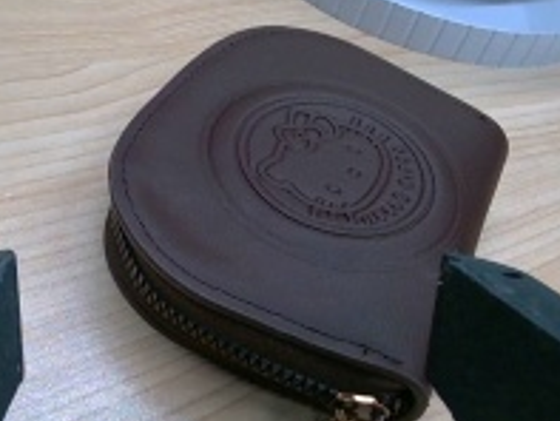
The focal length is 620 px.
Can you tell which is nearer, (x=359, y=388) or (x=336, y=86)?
(x=359, y=388)

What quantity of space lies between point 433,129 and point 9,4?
0.488ft

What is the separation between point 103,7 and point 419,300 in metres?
0.161

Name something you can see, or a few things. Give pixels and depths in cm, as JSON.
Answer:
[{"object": "brown zip pouch", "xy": [305, 200], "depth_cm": 14.4}]

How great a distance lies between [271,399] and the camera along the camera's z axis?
0.136 m

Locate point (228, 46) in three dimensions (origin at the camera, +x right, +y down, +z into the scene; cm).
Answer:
(-1.5, -4.5, 17.6)

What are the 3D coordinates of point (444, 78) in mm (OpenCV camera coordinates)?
(61, -50, 257)

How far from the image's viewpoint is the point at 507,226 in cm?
20.3

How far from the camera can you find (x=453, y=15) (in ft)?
0.869

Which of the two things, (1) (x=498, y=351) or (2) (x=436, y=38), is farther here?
(2) (x=436, y=38)

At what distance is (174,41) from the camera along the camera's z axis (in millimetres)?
223

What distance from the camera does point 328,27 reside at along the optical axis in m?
0.262

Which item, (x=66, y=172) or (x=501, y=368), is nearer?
(x=501, y=368)

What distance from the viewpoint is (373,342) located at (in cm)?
12.4

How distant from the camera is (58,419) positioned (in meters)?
0.117

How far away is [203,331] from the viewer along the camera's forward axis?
0.414 feet

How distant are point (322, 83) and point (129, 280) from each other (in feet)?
0.258

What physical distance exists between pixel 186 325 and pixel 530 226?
0.125 meters
